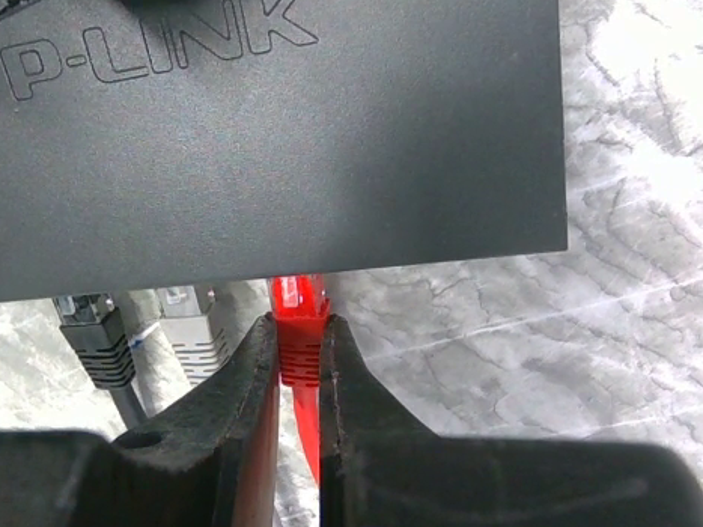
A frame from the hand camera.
What's the range from the camera to pixel column 514, row 140 in inches? -> 4.2
How far is pixel column 455, row 332 from where the picture was taken in inches? -> 5.9
How far from the camera would you say pixel column 142, row 256 is in inches? -> 4.9
Please determine whether pixel column 524, row 60 is closer to the camera than pixel column 334, row 321. Yes or no? -> yes
